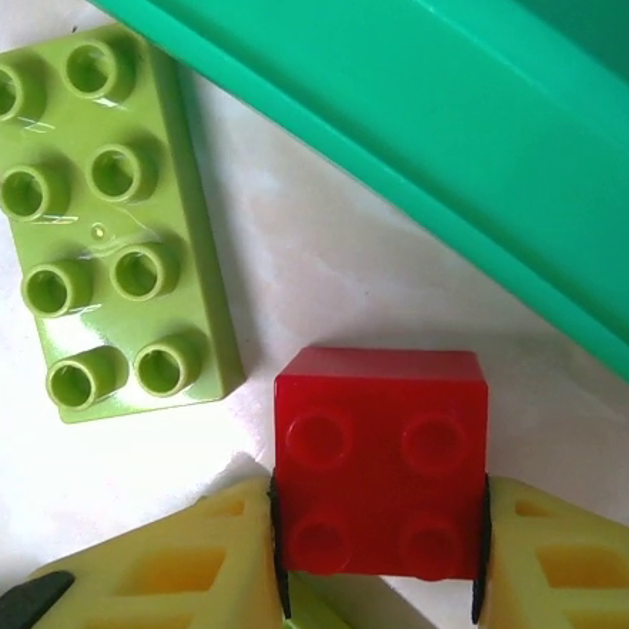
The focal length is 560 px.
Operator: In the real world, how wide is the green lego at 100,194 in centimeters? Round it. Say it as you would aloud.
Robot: three centimetres
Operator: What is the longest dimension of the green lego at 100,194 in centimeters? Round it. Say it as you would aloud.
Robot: six centimetres
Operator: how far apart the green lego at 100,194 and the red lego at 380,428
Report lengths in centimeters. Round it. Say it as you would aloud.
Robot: six centimetres
